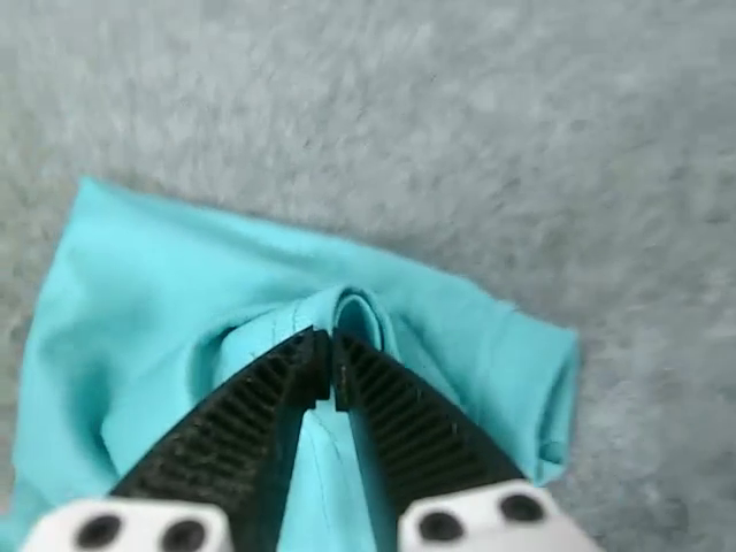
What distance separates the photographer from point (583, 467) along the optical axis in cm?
17.7

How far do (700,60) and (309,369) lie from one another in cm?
15.0

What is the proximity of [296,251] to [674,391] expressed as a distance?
13.1cm

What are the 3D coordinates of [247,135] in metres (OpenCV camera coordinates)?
(-0.038, -0.045, 0.176)

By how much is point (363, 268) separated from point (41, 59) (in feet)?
0.438

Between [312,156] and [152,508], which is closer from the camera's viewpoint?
[152,508]

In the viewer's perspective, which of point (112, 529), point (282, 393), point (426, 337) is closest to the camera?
point (112, 529)

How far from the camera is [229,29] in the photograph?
0.566ft

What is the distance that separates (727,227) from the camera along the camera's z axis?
0.163 meters

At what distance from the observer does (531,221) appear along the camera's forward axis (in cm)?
16.9

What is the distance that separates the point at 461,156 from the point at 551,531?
12.1 centimetres

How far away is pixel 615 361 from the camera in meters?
0.172

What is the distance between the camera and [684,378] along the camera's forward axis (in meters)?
0.170

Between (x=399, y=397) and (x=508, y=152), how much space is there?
3.80 inches

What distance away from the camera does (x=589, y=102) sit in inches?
6.42

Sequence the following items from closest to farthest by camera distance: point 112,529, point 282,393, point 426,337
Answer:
point 112,529, point 282,393, point 426,337

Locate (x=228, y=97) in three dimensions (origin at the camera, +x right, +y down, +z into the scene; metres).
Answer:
(-0.044, -0.058, 0.175)

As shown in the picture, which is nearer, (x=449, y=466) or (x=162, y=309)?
(x=449, y=466)

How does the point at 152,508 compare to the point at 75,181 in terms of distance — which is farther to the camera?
the point at 75,181

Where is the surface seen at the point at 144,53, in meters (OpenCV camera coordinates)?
(-0.073, -0.072, 0.176)

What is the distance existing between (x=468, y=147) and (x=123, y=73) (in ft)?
0.389

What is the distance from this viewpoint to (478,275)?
173mm

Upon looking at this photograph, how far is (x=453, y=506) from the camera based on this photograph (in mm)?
76
